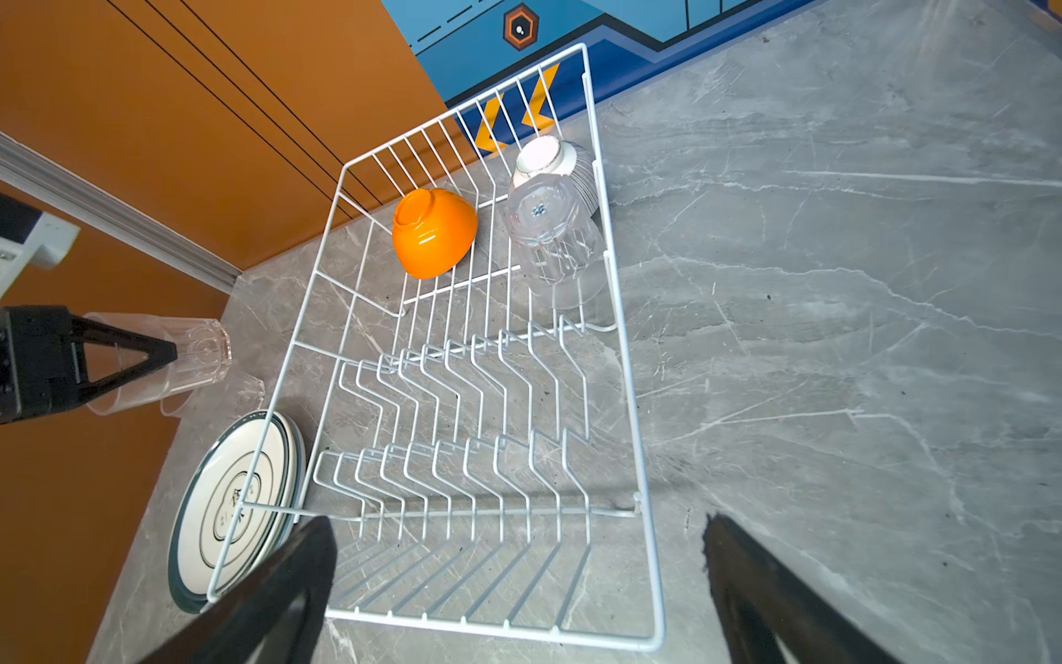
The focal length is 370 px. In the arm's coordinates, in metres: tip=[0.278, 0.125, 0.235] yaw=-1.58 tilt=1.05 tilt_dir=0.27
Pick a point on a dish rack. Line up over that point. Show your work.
Dish rack: pixel (477, 457)
Going straight down, the gripper lands at: (652, 543)
Error right in the image ~ -0.150 m
Error up in the image ~ 0.070 m
Image right, in the arm's axes = (cos(yaw), sin(yaw)) = (cos(-1.58), sin(-1.58)) = (-0.009, -1.000)
Image up, in the arm's axes = (-sin(yaw), cos(yaw)) = (1.000, -0.009)
Move = error right * image right + error up * image up = -0.150 * (-0.009, -1.000) + 0.070 * (1.000, -0.009) = (0.071, 0.149) m
Target = tip + move = (0.278, 0.125) + (0.071, 0.149) = (0.349, 0.274) m
Length of the move = sqrt(0.071**2 + 0.149**2) = 0.165 m
Lined up before the move (within 0.02 m)? 0.165 >= 0.02, so no
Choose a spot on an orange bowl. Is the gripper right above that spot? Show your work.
Orange bowl: pixel (437, 222)
Going straight down, the gripper lands at: (652, 543)
Error right in the image ~ -0.174 m
Error up in the image ~ 0.304 m
Image right, in the arm's axes = (cos(yaw), sin(yaw)) = (cos(-1.58), sin(-1.58)) = (-0.009, -1.000)
Image up, in the arm's axes = (-sin(yaw), cos(yaw)) = (1.000, -0.009)
Move = error right * image right + error up * image up = -0.174 * (-0.009, -1.000) + 0.304 * (1.000, -0.009) = (0.306, 0.171) m
Target = tip + move = (0.278, 0.125) + (0.306, 0.171) = (0.584, 0.296) m
Length of the move = sqrt(0.306**2 + 0.171**2) = 0.351 m
Lined up (within 0.02 m)? 0.351 >= 0.02, so no
